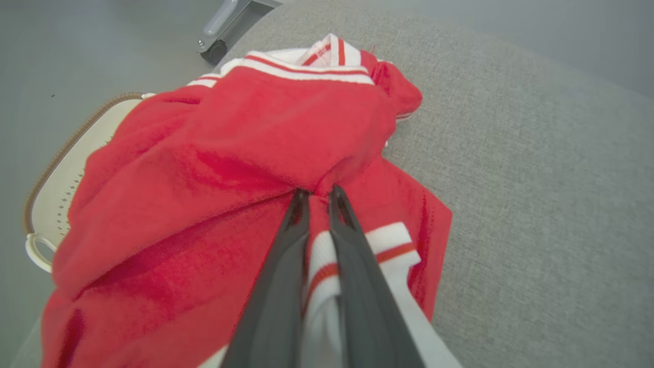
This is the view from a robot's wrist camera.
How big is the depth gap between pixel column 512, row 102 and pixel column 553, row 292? 4.9cm
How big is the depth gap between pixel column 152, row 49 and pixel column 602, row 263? 60.9cm
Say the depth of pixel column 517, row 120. 16.7cm
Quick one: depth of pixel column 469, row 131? 16.5cm
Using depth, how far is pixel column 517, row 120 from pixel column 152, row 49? 93.9cm
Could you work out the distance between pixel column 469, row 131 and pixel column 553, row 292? 10.2cm
